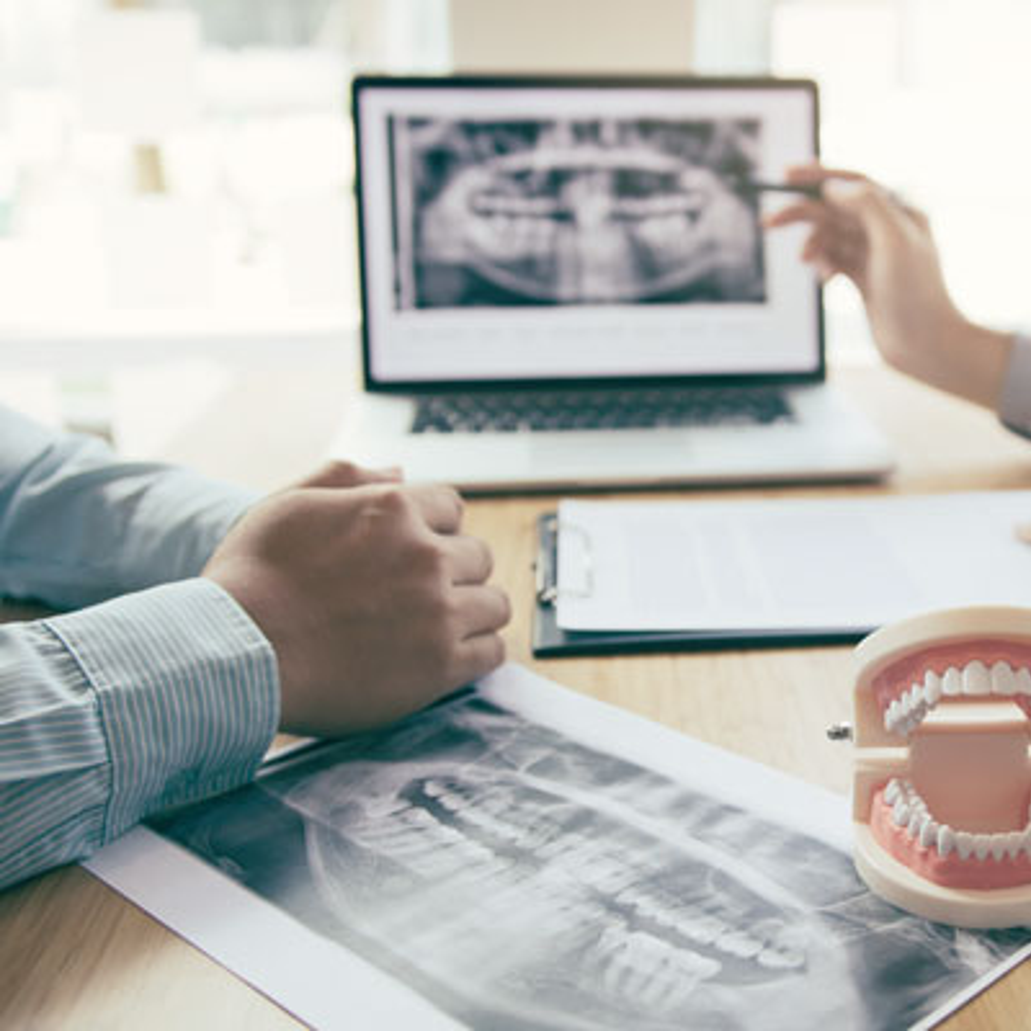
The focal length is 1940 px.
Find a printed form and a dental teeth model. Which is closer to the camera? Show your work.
Printed form: pixel (815, 563), depth ≈ 93.1 cm
Dental teeth model: pixel (970, 764), depth ≈ 66.6 cm
Comparison: 66.6 < 93.1
Answer: dental teeth model
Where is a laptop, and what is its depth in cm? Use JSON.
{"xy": [591, 284], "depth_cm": 119.2}
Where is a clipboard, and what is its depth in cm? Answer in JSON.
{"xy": [712, 637], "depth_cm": 84.5}
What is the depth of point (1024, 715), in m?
0.668
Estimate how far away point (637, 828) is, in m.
0.702
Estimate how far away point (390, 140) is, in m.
1.160
